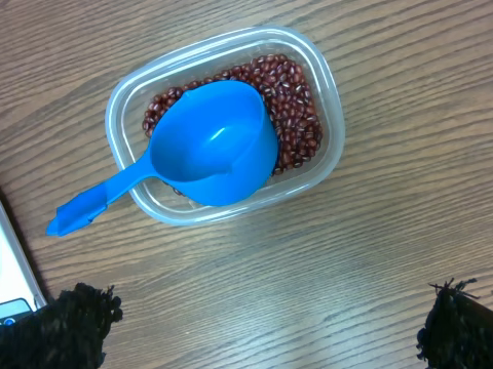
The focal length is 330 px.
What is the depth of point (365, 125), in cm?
29.8
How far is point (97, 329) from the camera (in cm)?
8.9
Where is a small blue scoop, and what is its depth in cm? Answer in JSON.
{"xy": [210, 155], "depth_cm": 26.7}
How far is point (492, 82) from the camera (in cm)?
29.0
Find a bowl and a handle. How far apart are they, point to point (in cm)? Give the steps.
Bowl: pixel (226, 50), depth: about 22.5 cm
Handle: pixel (77, 211), depth: about 22.4 cm
Offset in the image plane: about 14.9 cm
Depth offset = 22.5 - 22.4 = 0.1 cm
Straight-line distance = sqrt(offset in the image plane^2 + depth offset^2) = sqrt(14.9^2 + 0.1^2) = 14.9 cm
